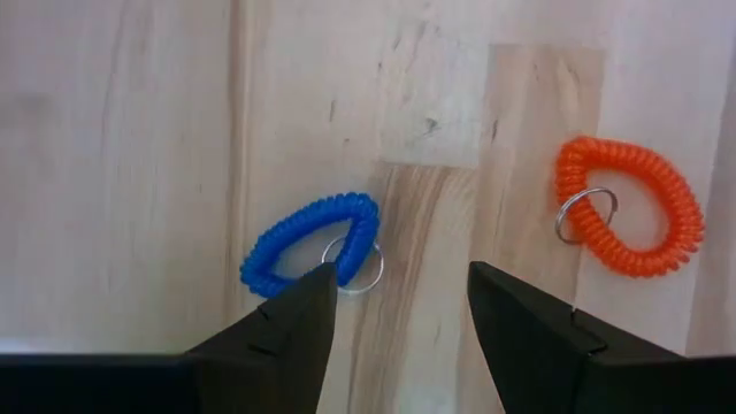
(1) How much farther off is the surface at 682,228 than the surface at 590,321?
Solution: 2.3 inches
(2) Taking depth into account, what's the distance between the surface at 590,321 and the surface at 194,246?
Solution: 5.5 inches
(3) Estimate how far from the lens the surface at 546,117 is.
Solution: 5.4 inches
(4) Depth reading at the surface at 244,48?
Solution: 5.7 inches
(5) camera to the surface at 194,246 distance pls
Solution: 6.0 inches
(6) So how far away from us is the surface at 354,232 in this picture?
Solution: 5.4 inches
